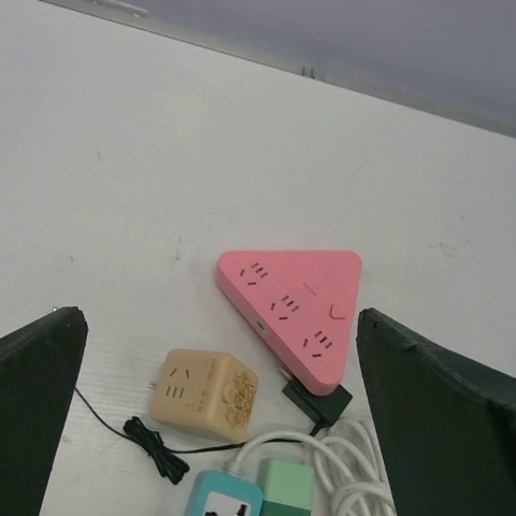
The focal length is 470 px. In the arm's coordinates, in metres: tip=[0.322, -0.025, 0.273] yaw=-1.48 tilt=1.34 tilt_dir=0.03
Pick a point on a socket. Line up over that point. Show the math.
Socket: at (296, 300)
Going straight down, the gripper lands at: (151, 412)
Error right in the picture ≈ 0.115 m
Error up in the picture ≈ 0.099 m
Picture right, in the arm's axes = (cos(yaw), sin(yaw)) = (cos(-1.48), sin(-1.48)) = (0.091, -0.996)
Picture up, in the arm's axes = (-sin(yaw), cos(yaw)) = (0.996, 0.091)
Move = error right * picture right + error up * picture up = 0.115 * (0.091, -0.996) + 0.099 * (0.996, 0.091) = (0.109, -0.106) m
New position = tip + move = (0.322, -0.025) + (0.109, -0.106) = (0.431, -0.131) m
Length of the move = sqrt(0.109^2 + (-0.106)^2) = 0.152 m
Already lined up (within 0.02 m)? 0.152 >= 0.02, so no
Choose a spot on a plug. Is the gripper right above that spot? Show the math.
Plug: at (204, 395)
Going straight down, the gripper lands at: (151, 412)
Error right in the picture ≈ 0.034 m
Error up in the picture ≈ 0.009 m
Picture right, in the arm's axes = (cos(yaw), sin(yaw)) = (cos(-1.48), sin(-1.48)) = (0.091, -0.996)
Picture up, in the arm's axes = (-sin(yaw), cos(yaw)) = (0.996, 0.091)
Move = error right * picture right + error up * picture up = 0.034 * (0.091, -0.996) + 0.009 * (0.996, 0.091) = (0.012, -0.033) m
New position = tip + move = (0.322, -0.025) + (0.012, -0.033) = (0.334, -0.058) m
Length of the move = sqrt(0.012^2 + (-0.033)^2) = 0.035 m
Lined up (within 0.02 m)? 0.035 >= 0.02, so no
